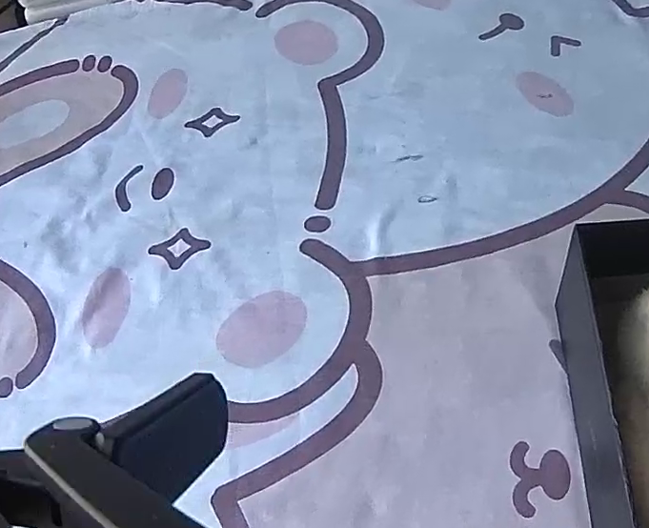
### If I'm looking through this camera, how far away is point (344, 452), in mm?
331 millimetres

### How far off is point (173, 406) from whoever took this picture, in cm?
12.1 centimetres

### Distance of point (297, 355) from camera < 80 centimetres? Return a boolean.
true

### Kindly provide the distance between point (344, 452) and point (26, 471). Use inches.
9.9 inches

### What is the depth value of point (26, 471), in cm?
9.3 centimetres

